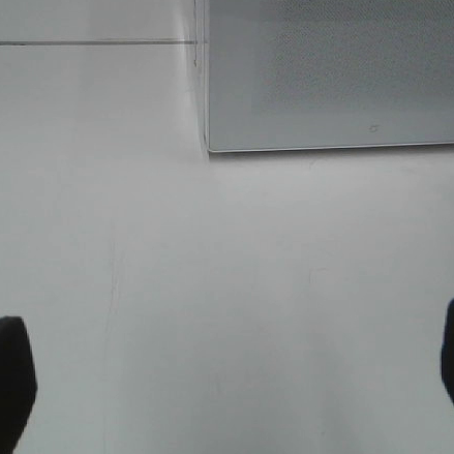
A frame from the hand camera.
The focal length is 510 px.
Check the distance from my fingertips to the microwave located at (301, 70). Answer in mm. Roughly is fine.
approximately 391 mm
